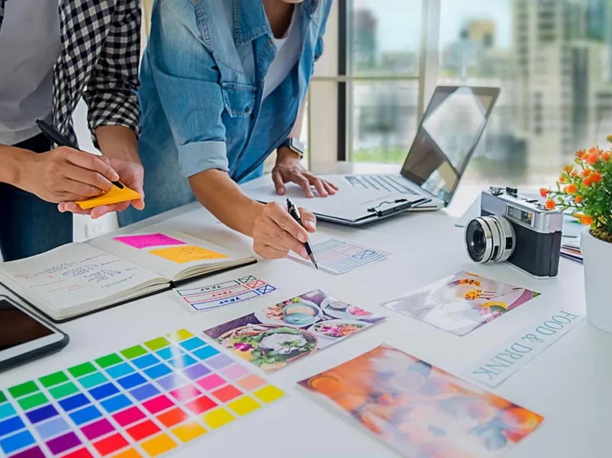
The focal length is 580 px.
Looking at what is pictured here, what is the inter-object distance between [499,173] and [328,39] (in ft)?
3.46

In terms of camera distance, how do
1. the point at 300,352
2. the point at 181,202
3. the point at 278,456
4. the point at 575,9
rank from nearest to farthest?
the point at 278,456
the point at 300,352
the point at 181,202
the point at 575,9

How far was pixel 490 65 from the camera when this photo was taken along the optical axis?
2.63 meters

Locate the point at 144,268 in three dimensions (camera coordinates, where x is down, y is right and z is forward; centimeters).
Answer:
(6, -24, 84)

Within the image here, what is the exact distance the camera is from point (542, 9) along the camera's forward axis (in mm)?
2536

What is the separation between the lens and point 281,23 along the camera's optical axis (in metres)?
1.22

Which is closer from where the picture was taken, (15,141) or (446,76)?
(15,141)

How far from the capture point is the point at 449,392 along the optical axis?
0.54 meters

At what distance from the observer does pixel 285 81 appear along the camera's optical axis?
128cm

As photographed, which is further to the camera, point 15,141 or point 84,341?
point 15,141

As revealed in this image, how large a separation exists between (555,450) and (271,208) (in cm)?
53

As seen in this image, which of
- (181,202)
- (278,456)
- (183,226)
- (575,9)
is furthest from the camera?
(575,9)

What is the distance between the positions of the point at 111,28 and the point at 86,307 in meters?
0.62

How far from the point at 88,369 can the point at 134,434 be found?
137 mm

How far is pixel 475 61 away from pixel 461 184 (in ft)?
4.63

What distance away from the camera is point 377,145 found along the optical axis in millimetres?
2739

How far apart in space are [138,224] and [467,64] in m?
1.93

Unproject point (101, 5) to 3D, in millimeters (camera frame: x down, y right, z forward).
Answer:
(-411, -374, 1051)

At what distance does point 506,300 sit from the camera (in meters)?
0.76

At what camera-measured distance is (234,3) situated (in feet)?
3.55

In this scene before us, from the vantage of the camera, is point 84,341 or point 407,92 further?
point 407,92

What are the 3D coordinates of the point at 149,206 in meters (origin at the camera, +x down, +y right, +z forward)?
(-0.05, -0.36, 1.32)

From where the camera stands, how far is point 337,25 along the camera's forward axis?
2545 millimetres
